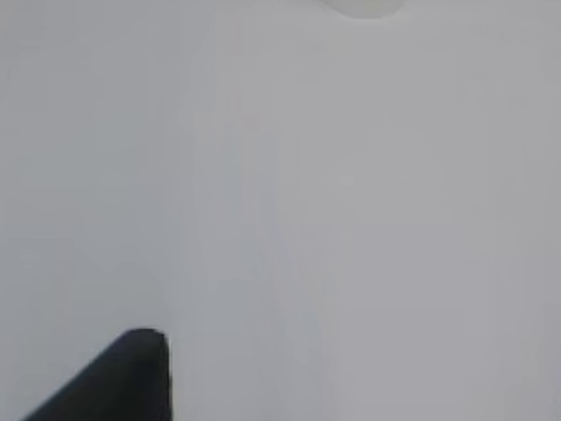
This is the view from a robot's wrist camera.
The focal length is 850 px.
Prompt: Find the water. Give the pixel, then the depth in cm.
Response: I can't see the water here.

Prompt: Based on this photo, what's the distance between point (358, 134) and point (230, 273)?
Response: Looks like 10.5 cm.

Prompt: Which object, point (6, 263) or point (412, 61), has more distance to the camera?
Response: Looks like point (412, 61).

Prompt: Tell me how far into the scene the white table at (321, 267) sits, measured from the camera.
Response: Around 39.8 cm.

